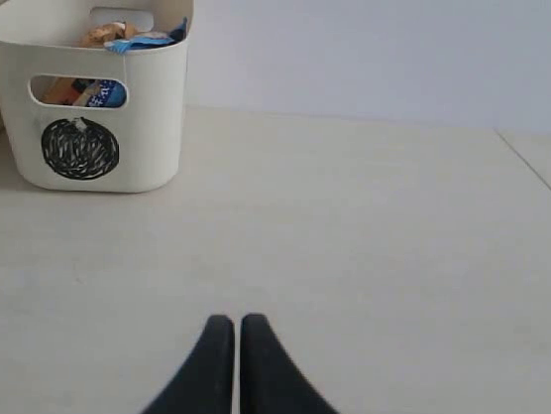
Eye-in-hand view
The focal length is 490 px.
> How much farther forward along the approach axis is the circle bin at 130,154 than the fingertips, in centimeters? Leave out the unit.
33.6
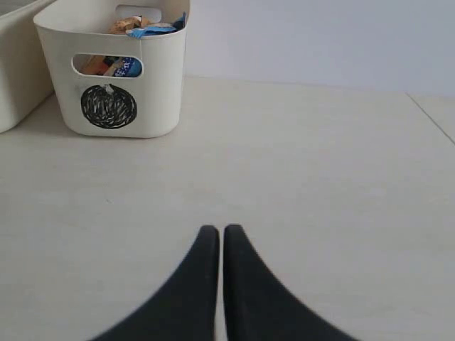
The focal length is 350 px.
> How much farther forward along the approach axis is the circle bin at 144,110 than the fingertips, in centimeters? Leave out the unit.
33.6
